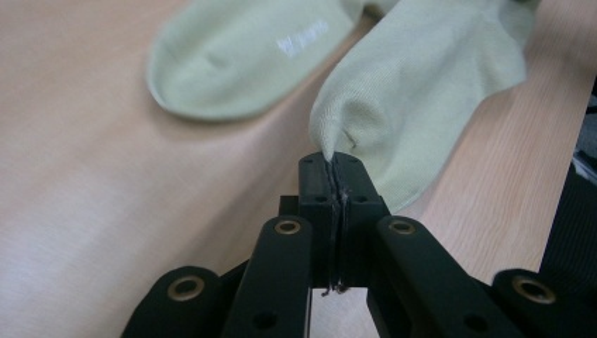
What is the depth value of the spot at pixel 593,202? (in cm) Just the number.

21.4

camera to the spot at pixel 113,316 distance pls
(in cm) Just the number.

11.2

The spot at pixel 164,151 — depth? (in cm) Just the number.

14.2

